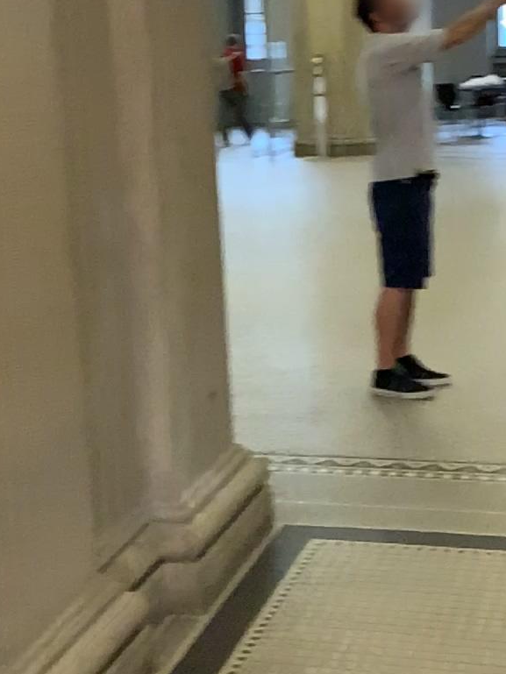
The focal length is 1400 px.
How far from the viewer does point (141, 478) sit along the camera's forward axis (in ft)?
12.0

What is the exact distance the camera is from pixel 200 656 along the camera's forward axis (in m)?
3.46

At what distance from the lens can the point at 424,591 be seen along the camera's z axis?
12.5 feet

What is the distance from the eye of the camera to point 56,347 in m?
3.05

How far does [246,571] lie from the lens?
158 inches

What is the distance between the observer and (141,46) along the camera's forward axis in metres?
3.60
